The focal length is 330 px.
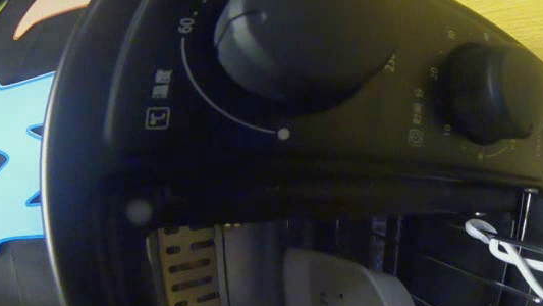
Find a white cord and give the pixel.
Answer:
(526,266)

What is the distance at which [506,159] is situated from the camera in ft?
0.291

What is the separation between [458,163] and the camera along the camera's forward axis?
0.080 meters

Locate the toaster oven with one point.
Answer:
(160,174)

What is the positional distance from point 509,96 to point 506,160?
0.105ft

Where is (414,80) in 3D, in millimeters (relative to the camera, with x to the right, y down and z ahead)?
(33, -23, 76)

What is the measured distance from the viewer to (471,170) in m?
0.082

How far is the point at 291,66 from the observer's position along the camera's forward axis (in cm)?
5.6

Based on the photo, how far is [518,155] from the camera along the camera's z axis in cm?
9.1

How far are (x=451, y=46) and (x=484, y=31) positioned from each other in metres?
0.021

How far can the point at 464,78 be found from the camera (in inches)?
3.01

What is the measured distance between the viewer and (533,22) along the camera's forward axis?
0.150m

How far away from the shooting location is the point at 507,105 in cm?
7.0

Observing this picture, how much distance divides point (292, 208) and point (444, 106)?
5.1cm

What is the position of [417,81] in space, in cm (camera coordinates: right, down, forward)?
(3.4, -2.3, 7.7)

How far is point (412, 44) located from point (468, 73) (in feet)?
0.059
